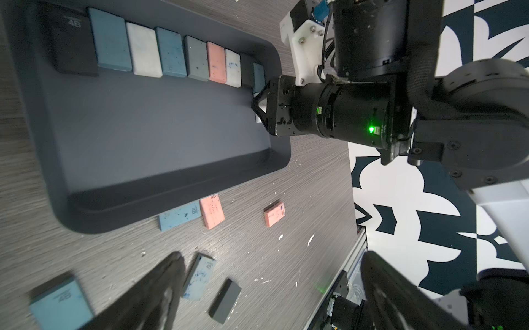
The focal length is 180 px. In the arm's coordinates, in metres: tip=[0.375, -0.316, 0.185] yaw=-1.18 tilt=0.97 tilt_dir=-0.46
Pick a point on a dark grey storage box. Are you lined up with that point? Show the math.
Dark grey storage box: at (143, 206)
Going straight down, the gripper lands at: (164, 219)
Error right in the image ≈ -0.021 m
Error up in the image ≈ 0.016 m
Image right, in the arm's axes = (cos(yaw), sin(yaw)) = (cos(-1.18), sin(-1.18)) = (0.381, -0.925)
Image up, in the arm's axes = (-sin(yaw), cos(yaw)) = (0.925, 0.381)
Move = error right × image right + error up × image up = -0.021 × (0.381, -0.925) + 0.016 × (0.925, 0.381) = (0.007, 0.026) m
Goal = tip + move = (0.375, -0.316) + (0.007, 0.026) = (0.382, -0.290) m
Length of the move = √(0.007² + 0.026²) = 0.027 m
Lined up (within 0.02 m)? 0.027 ≥ 0.02, so no
